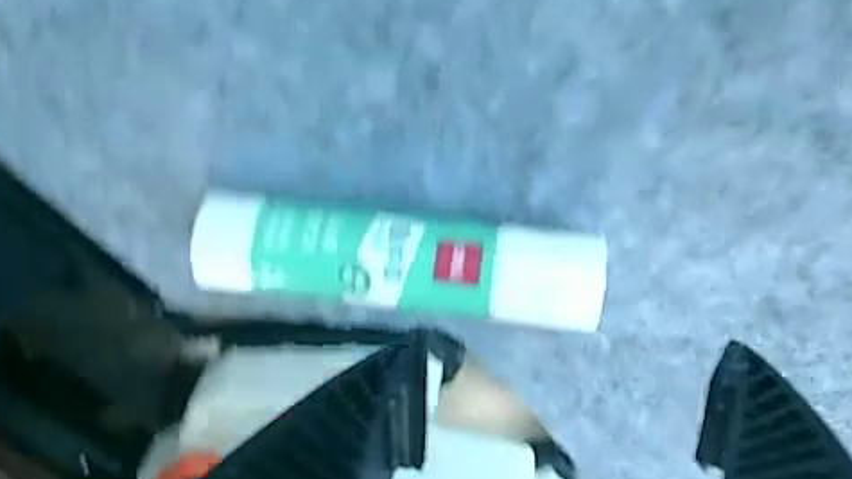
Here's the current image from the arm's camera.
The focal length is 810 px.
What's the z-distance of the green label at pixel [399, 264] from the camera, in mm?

160 mm

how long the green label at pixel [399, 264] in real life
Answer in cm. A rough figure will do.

5 cm

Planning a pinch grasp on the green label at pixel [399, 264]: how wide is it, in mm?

18 mm

